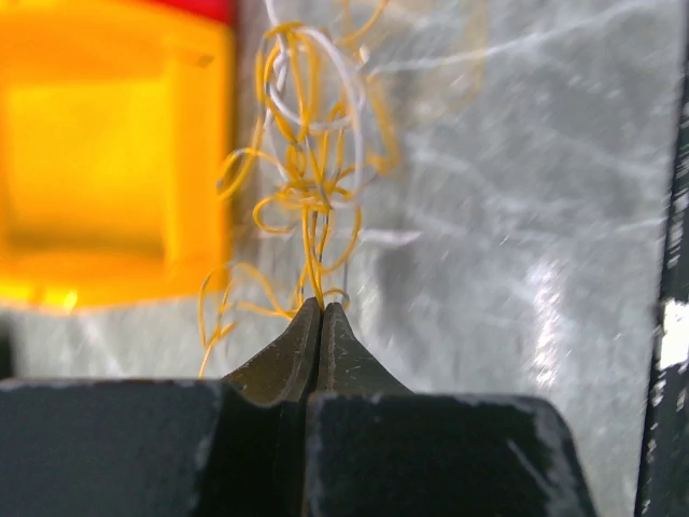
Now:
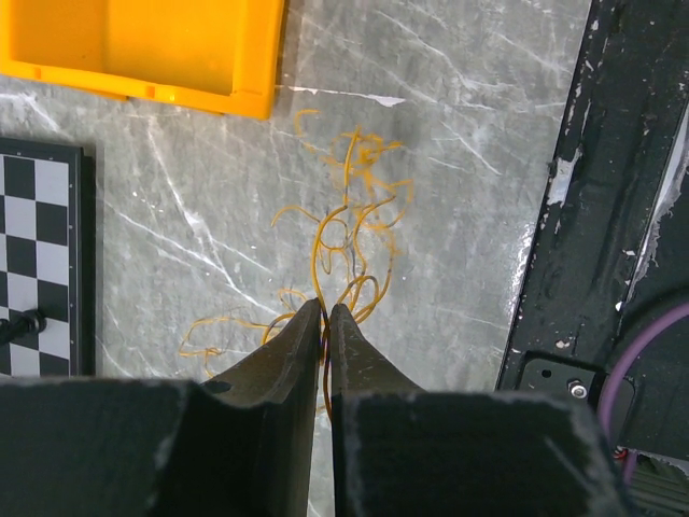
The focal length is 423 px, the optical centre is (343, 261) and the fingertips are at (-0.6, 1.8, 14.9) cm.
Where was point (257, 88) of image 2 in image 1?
[204, 250]
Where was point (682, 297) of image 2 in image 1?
out of view
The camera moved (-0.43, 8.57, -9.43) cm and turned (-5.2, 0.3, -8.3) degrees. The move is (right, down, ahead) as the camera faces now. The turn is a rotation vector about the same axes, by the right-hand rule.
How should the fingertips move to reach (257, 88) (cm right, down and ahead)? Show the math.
Same point in image 1: (204, 250)
Lens distortion: small
Corrected for the turn = (204, 250) rotated by (5.2, -0.3, 8.3) degrees = (206, 191)
Disparity in y = 191 - 88 = 103 px
Pixels from centre = 191 - 261 = -70 px
Depth = (focal length * move down - pixels from centre * move ahead) / disparity = (423 * 8.57 - (-70) * (-9.43)) / 103 = (3625.11 - 660.1) / 103 = 2965.01 / 103 = 28.8 cm
Right of the camera = (x - centre x) * depth / focal length = (257 - 343) * 28.8 / 423 = -5.9 cm
Down from the camera = (y - centre y) * depth / focal length = (88 - 261) * 28.8 / 423 = -11.8 cm
From the fingertips = (right, down, depth) - fingertips = (-5.9, -11.8, 28.8) - (-0.6, 1.8, 14.9) = (-5.3, -13.6, 13.9) cm
Between the fingers? no
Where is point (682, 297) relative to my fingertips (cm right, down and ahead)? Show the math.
Same point in image 1: out of view, so can't triangulate
Depth by eye ~ 26.1 cm
Right of the camera ~ 21.2 cm
Down from the camera ~ 2.3 cm
From the fingertips = (right, down, depth) - fingertips = (21.2, 2.3, 26.1) - (-0.6, 1.8, 14.9) = (21.8, 0.5, 11.2) cm
Between the fingers? no
